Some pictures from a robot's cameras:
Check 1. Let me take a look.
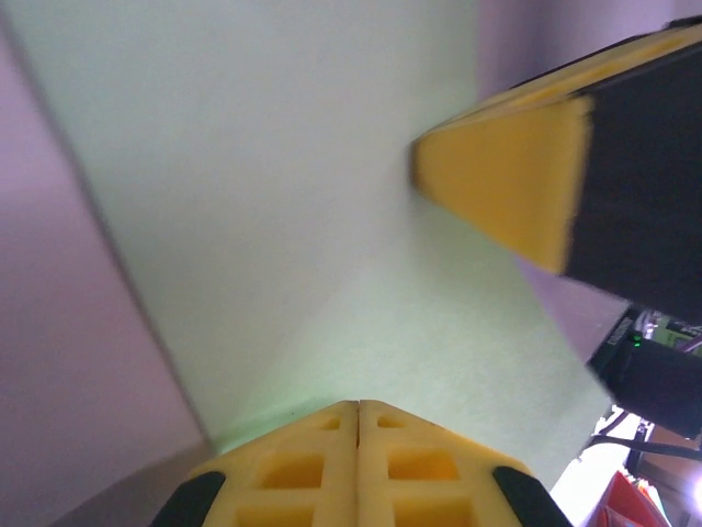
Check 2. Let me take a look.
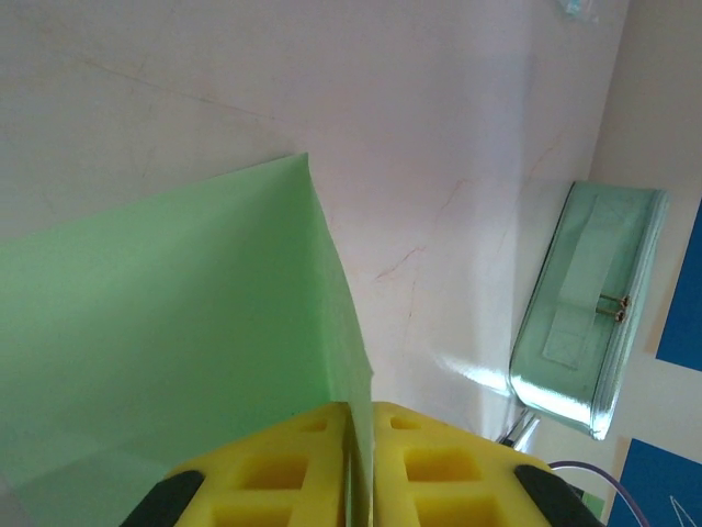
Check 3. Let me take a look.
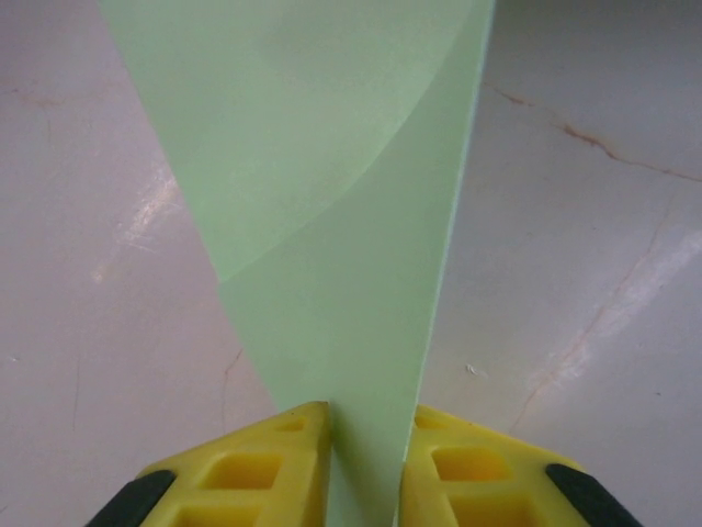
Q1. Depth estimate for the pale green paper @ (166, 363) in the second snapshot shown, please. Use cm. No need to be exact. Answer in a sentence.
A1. The camera sees the pale green paper @ (166, 363) in the second snapshot shown at a depth of 11 centimeters.

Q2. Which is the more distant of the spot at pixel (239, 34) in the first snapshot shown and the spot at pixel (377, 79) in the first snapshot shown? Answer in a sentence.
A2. Comparing the spot at pixel (377, 79) in the first snapshot shown and the spot at pixel (239, 34) in the first snapshot shown, the more distant object is the spot at pixel (377, 79) in the first snapshot shown.

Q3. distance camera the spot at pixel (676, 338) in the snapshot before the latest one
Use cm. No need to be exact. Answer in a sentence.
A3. In camera coordinates, the spot at pixel (676, 338) in the snapshot before the latest one has a depth of 58 centimeters.

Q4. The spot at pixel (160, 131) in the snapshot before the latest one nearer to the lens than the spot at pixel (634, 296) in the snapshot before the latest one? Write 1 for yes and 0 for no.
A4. 1

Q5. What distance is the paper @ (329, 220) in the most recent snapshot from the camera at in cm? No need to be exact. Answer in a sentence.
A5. The paper @ (329, 220) in the most recent snapshot lies at roughly 11 centimeters from the camera.

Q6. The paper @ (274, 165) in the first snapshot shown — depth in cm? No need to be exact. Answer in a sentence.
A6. The photo places the paper @ (274, 165) in the first snapshot shown at a depth of 8 centimeters.

